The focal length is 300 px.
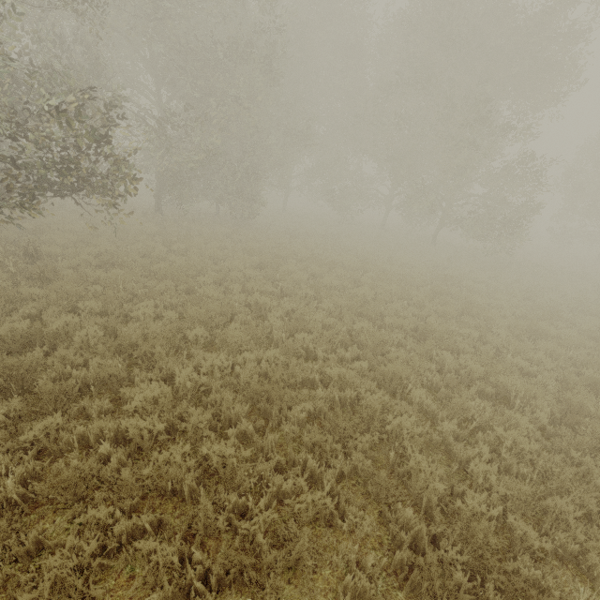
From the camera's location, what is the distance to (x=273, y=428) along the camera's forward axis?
5.02 m

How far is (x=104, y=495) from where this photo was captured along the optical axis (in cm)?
361

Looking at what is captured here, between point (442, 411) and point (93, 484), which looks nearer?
point (93, 484)

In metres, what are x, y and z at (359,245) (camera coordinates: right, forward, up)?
(3.75, 18.92, 3.46)

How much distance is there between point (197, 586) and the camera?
2.75m

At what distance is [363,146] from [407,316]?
16.7 m

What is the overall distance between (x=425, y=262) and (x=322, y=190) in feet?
56.5

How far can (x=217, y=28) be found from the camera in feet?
57.0

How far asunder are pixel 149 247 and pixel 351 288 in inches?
332

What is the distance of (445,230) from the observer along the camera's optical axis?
3362 centimetres

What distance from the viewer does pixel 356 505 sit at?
3838 millimetres

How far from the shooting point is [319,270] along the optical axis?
12656mm

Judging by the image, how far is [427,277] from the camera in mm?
14117

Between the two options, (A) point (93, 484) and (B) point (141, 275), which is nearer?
(A) point (93, 484)

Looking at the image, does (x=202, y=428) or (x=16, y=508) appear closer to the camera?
(x=16, y=508)

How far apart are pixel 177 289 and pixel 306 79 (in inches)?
779

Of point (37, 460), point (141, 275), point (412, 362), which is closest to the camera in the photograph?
point (37, 460)

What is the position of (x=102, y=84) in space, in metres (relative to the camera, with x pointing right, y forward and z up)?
(-8.90, 13.52, 9.70)

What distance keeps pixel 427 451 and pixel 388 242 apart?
19779 millimetres

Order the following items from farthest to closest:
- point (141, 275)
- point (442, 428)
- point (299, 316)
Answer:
point (141, 275) > point (299, 316) > point (442, 428)

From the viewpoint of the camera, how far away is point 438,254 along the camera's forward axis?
19.6 metres

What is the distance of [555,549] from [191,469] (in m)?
4.62

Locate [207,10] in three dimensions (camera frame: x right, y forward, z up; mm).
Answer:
(-4112, 13359, 12879)
